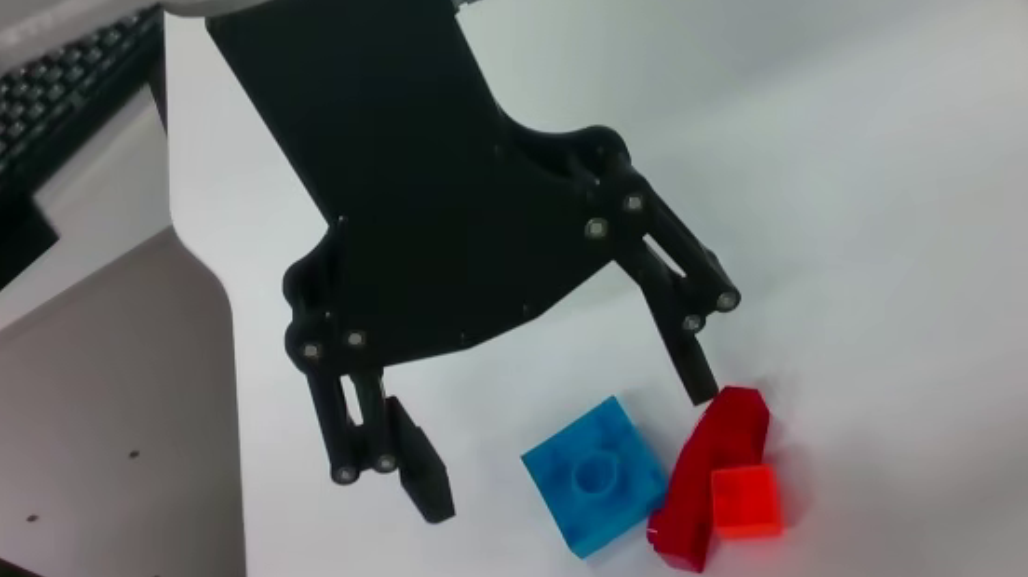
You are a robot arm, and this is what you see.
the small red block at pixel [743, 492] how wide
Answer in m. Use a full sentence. The small red block at pixel [743, 492] is approximately 0.016 m in width.
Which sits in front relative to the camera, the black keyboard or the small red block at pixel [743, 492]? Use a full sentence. Between the black keyboard and the small red block at pixel [743, 492], the one closer to the camera is the small red block.
